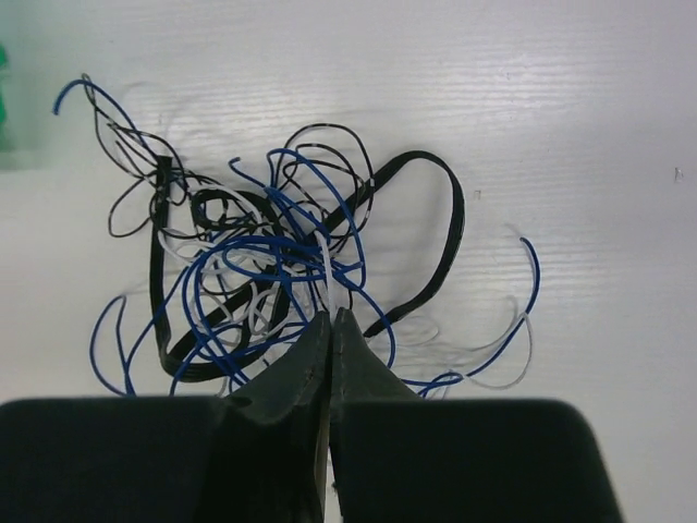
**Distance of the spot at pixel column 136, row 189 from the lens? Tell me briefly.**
That's 235 mm.

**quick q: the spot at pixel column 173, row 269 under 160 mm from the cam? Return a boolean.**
false

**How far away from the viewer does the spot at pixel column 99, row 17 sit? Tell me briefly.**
214 mm, roughly.

